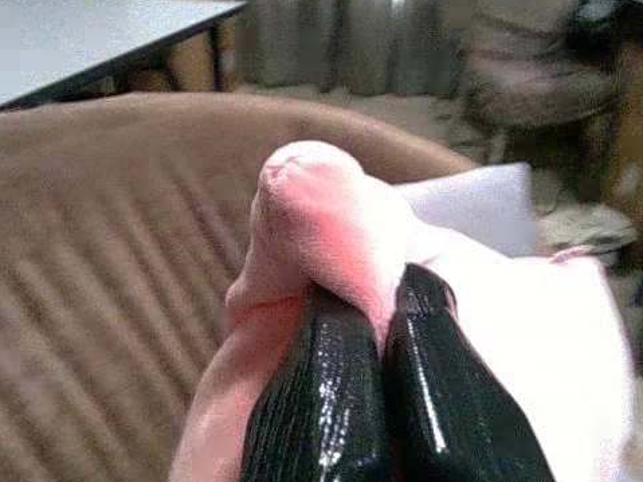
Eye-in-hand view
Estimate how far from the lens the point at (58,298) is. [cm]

43.8

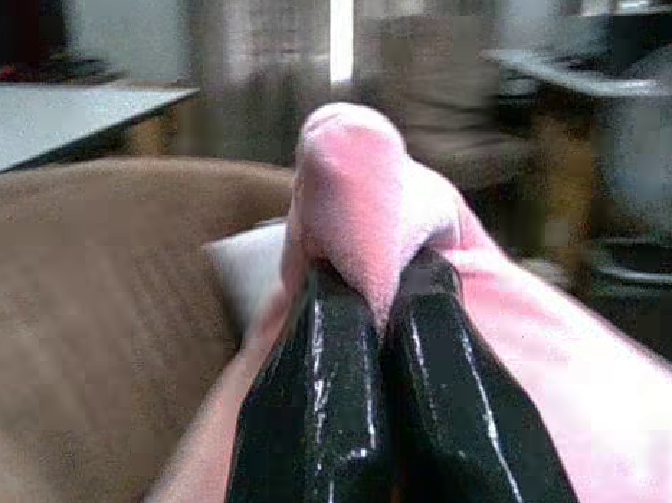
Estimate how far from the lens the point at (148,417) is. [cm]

70.3

